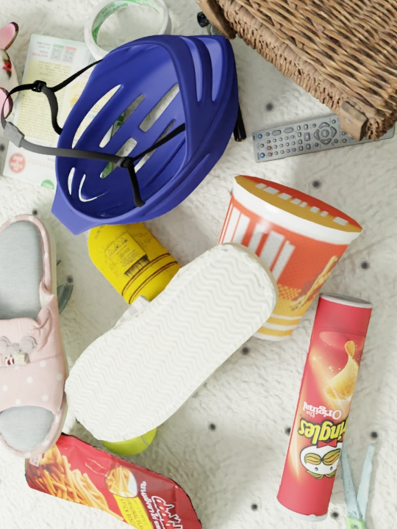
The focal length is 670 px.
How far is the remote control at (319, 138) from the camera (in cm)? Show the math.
Edge pixels: (255, 161), (372, 139)
Real span parallel to the image plane ~ 11.6 cm
Apparent span = sqrt((372 - 255)**2 + (161 - 139)**2) = 119 px
Depth = focal length * real span / apparent span = 670 * 11.6 / 119 = 65.3 cm
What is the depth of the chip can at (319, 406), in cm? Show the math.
Edge pixels: (347, 296), (299, 515)
Real span parallel to the image plane ~ 21.8 cm
Apparent span = sqrt((347 - 299)**2 + (515 - 296)**2) = 224 px
Depth = focal length * real span / apparent span = 670 * 21.8 / 224 = 65.2 cm
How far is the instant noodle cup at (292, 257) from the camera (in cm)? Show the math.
Edge pixels: (342, 211), (256, 337)
Real span parallel to the image plane ~ 14.5 cm
Apparent span = sqrt((342 - 256)**2 + (337 - 211)**2) = 153 px
Depth = focal length * real span / apparent span = 670 * 14.5 / 153 = 63.5 cm
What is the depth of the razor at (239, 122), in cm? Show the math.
Edge pixels: (203, 13), (244, 140)
Real span parallel to the image plane ~ 13.8 cm
Apparent span = sqrt((244 - 203)**2 + (140 - 13)**2) = 133 px
Depth = focal length * real span / apparent span = 670 * 13.8 / 133 = 69.5 cm
